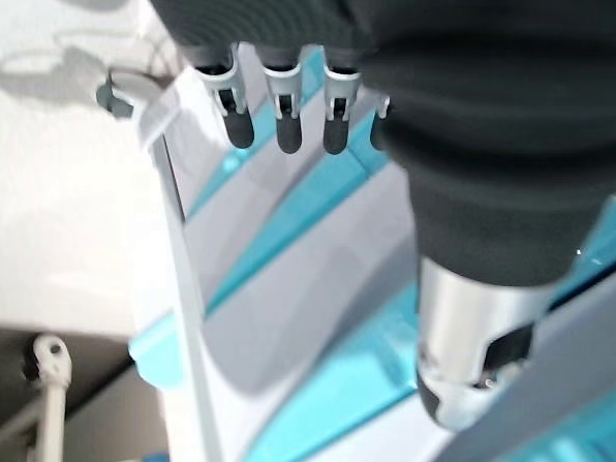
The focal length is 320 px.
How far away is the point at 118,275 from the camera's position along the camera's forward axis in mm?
862

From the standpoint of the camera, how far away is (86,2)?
0.520 m

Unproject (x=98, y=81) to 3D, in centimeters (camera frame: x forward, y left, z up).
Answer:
(58.4, 36.5, 25.9)

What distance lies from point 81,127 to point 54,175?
0.120 metres

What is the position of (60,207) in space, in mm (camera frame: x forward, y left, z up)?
(695, 529, 49)

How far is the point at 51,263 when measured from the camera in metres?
0.770

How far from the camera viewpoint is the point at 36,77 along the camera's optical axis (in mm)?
550

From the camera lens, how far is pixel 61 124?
604 mm

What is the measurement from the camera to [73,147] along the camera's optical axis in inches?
24.94

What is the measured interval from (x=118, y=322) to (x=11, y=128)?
0.619m

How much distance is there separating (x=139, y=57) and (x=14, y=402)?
1222 millimetres

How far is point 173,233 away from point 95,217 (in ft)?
1.496

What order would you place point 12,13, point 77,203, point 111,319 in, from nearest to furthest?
1. point 12,13
2. point 77,203
3. point 111,319

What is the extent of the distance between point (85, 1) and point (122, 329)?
86.1 cm

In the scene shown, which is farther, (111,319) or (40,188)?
(111,319)

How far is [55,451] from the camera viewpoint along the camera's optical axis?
2.606 feet

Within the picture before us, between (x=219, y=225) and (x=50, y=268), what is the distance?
27.03 inches

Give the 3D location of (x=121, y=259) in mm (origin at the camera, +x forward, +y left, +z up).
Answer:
(832, 486, -76)

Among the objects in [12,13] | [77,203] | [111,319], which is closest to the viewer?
[12,13]

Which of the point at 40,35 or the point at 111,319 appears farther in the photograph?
the point at 111,319

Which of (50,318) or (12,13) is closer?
(12,13)

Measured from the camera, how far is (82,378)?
1.101m

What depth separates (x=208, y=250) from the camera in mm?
345
